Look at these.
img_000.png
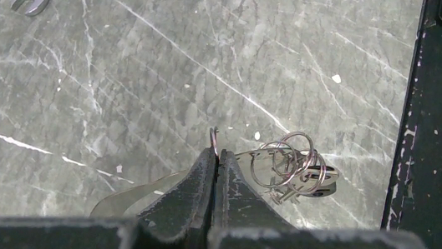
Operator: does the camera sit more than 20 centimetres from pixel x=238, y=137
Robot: Yes.
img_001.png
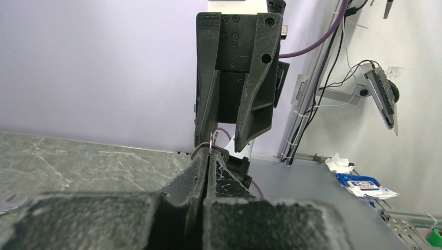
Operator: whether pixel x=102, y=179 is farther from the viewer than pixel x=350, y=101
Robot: No.
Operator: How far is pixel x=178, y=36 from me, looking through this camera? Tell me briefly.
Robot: I'd estimate 63.6 centimetres.
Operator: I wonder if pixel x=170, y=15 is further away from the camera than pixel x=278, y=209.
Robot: Yes.
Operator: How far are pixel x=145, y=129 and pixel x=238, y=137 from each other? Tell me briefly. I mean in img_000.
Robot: approx 9.8 centimetres
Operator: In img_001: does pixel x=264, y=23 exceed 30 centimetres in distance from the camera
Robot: No.
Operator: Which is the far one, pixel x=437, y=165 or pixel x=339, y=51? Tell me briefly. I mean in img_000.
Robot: Pixel x=339, y=51, it's more distant.
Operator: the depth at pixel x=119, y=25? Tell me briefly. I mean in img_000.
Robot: It's roughly 43.0 centimetres from the lens.
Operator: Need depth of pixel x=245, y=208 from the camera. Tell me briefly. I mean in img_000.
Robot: Around 8.6 centimetres.
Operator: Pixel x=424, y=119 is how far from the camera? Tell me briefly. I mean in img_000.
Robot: Depth: 35.2 centimetres.
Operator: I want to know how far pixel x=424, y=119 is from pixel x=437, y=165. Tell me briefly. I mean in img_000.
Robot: Around 4.7 centimetres.
